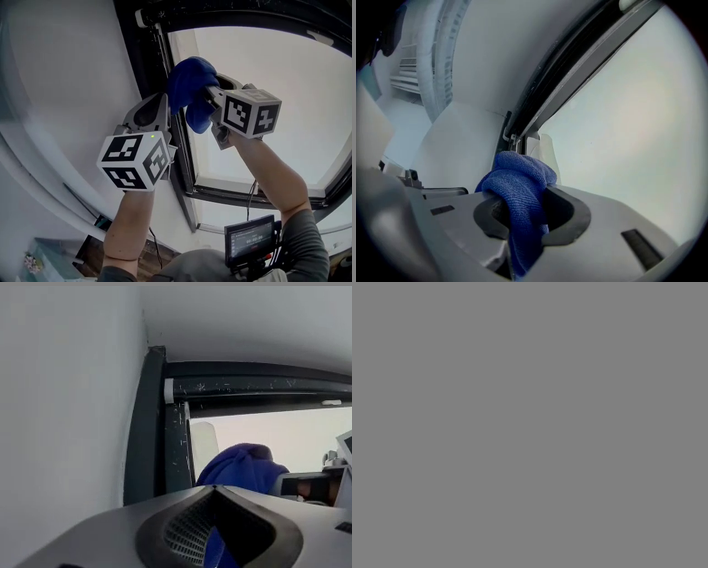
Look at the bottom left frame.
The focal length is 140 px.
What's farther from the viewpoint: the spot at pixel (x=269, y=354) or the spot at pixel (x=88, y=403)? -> the spot at pixel (x=269, y=354)
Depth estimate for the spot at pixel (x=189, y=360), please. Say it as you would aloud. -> thirty-two centimetres
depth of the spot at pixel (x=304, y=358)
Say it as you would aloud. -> twenty-six centimetres
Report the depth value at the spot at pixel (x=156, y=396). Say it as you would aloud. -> twenty-two centimetres
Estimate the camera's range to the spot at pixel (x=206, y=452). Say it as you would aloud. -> twenty-eight centimetres
